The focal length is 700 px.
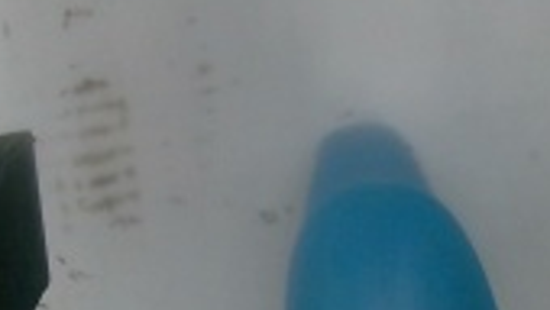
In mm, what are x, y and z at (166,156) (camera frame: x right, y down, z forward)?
(-51, 0, 331)

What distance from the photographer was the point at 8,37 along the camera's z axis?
1.074 ft

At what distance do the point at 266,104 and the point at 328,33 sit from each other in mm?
43

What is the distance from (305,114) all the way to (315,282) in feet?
0.50

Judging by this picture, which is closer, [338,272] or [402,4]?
[338,272]

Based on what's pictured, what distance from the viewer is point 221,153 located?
1.077 ft

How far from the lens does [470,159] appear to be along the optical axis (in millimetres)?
320

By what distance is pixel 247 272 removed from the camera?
0.34 m

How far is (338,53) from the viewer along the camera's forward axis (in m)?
0.32

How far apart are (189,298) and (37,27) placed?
0.15 metres

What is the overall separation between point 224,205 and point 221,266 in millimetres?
30

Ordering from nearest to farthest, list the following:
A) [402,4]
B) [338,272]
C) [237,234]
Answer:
[338,272] < [402,4] < [237,234]

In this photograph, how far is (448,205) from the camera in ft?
1.06

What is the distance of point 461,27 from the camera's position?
0.31 m

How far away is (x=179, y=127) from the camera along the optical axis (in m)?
0.33

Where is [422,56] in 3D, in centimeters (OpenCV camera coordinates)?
(6.6, -4.5, 31.5)

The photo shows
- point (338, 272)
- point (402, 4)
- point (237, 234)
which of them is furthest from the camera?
point (237, 234)

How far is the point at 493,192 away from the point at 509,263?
34 mm

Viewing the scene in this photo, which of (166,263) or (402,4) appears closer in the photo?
(402,4)

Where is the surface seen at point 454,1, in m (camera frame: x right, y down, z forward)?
(0.080, -0.069, 0.310)

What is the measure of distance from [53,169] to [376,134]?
15.4 centimetres

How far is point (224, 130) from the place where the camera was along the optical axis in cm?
32.7

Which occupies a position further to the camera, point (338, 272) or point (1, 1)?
point (1, 1)
